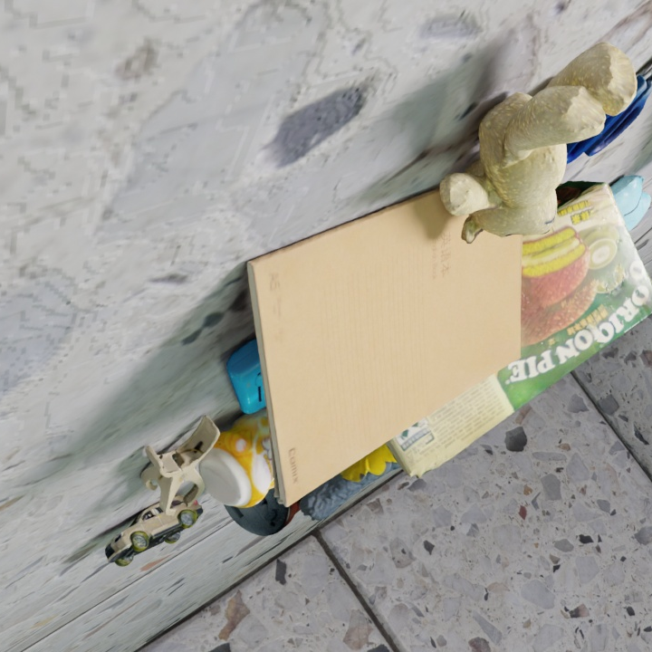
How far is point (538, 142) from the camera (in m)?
0.39
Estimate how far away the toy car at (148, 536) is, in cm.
73.6
